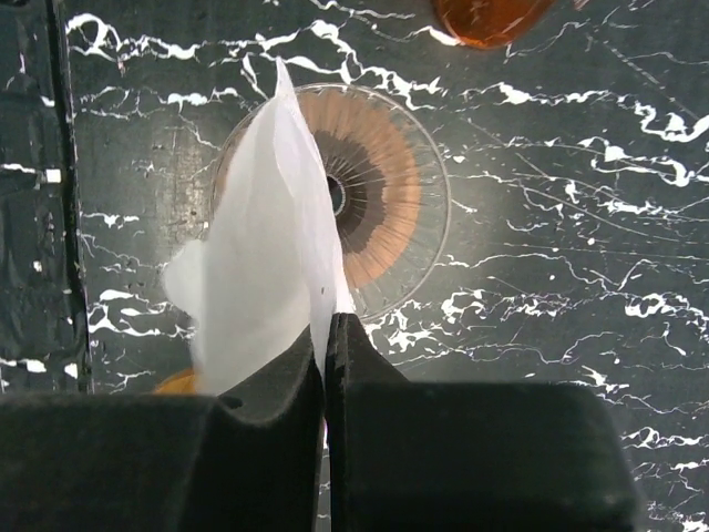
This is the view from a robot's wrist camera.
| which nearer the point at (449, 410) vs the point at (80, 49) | The point at (449, 410). |
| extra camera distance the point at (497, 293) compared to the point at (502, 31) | 88 millimeters. |
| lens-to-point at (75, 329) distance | 368 millimeters. |
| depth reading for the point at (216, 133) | 340 millimeters. |
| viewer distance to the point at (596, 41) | 358 millimeters. |
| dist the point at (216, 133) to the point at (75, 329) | 206 millimeters. |
